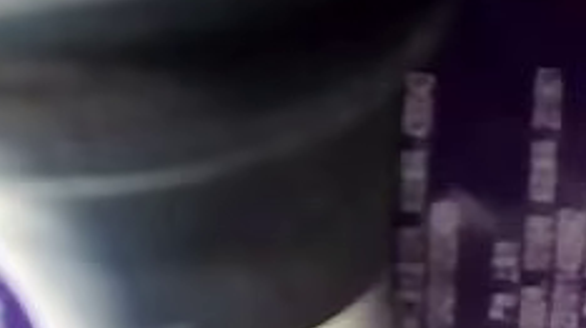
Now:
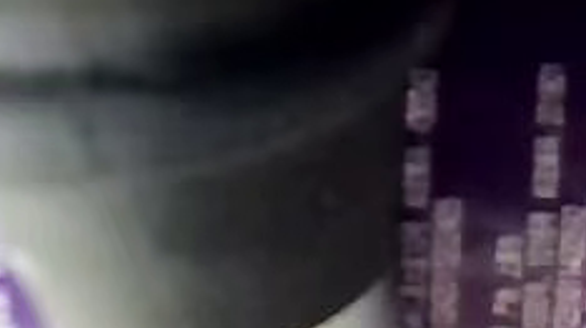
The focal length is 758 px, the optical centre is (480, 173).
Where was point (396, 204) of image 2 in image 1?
on the gripper
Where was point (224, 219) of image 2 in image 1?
on the gripper
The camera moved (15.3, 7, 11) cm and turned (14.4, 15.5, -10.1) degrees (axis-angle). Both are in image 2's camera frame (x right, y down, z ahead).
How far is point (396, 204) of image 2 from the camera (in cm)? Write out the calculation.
Same point in image 1: it moves with the camera, so can't triangulate
Depth by eye: about 6.8 cm
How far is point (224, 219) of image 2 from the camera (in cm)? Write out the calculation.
Same point in image 1: it moves with the camera, so can't triangulate
Depth by eye: about 5.5 cm
